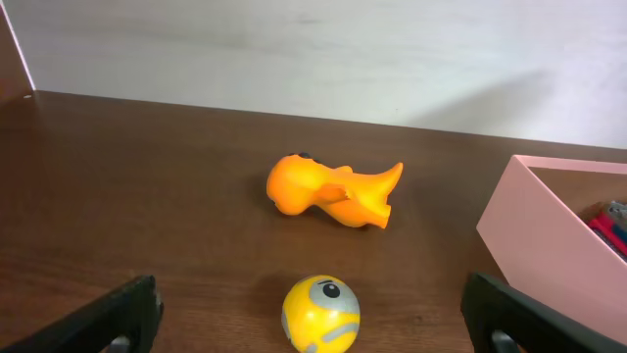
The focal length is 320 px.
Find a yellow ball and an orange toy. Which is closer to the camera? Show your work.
Yellow ball: pixel (320, 304), depth ≈ 22.0 cm
Orange toy: pixel (349, 194), depth ≈ 32.1 cm
Depths: 22.0 < 32.1
Closer: yellow ball
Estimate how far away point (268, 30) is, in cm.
54.1
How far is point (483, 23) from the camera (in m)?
0.521
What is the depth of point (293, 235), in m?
0.343
